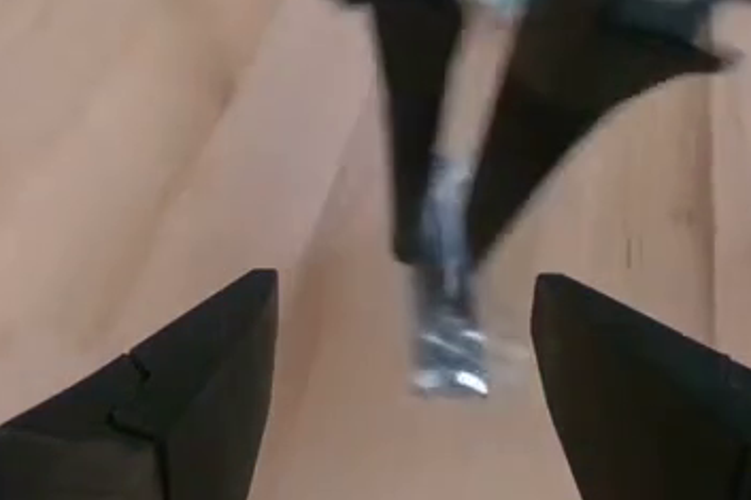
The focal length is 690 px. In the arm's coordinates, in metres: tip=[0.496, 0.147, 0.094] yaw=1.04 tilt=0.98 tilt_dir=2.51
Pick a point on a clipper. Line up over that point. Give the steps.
Clipper: at (449, 322)
Spot straight below the gripper: (339, 456)
Gap right in the picture: about 0.018 m
Gap up in the picture: about 0.015 m
Picture right, in the arm's axes = (cos(yaw), sin(yaw)) = (cos(1.04), sin(1.04)) = (0.506, 0.862)
Picture up, in the arm's axes = (-sin(yaw), cos(yaw)) = (-0.862, 0.506)
Move = gap right * picture right + gap up * picture up = 0.018 * (0.506, 0.862) + 0.015 * (-0.862, 0.506) = (-0.004, 0.023) m
Target = tip + move = (0.496, 0.147) + (-0.004, 0.023) = (0.492, 0.170) m
Length of the move = sqrt((-0.004)^2 + 0.023^2) = 0.023 m
Lined up before moving (within 0.02 m)? 0.023 >= 0.02, so no
